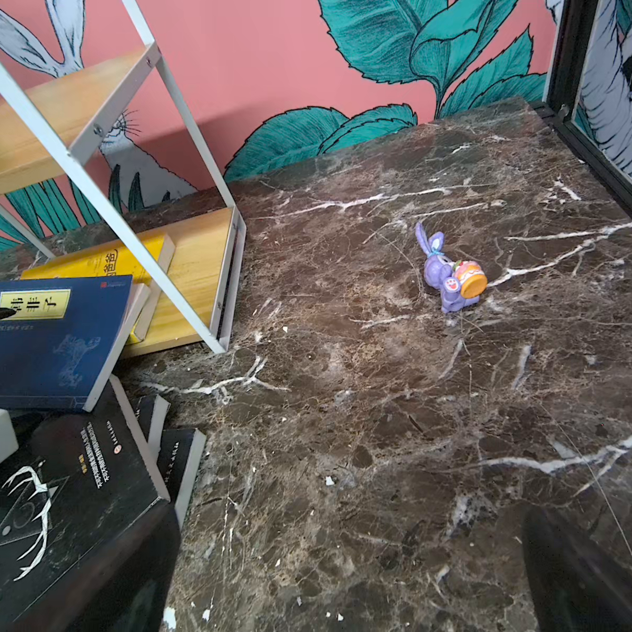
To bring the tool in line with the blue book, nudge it left.
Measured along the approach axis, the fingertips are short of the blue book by 0.244 metres.
